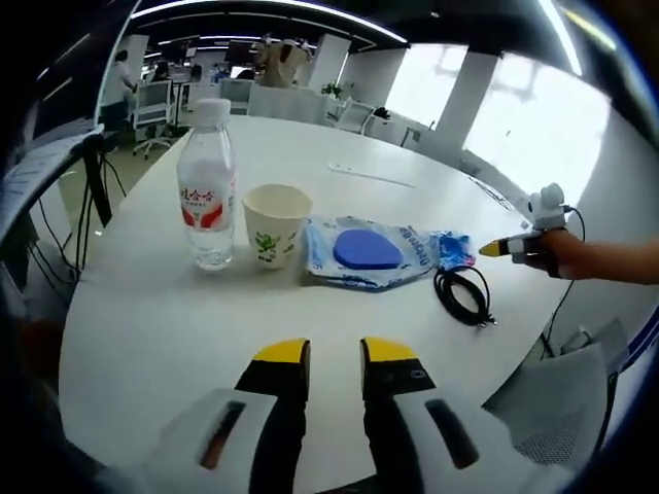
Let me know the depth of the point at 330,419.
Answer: 14.4 centimeters
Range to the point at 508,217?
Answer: 95.7 centimeters
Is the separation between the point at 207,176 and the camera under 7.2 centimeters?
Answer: no
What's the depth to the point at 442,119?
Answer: 263.5 centimeters
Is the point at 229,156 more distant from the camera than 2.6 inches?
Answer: yes
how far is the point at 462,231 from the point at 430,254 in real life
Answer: 27.9 centimeters
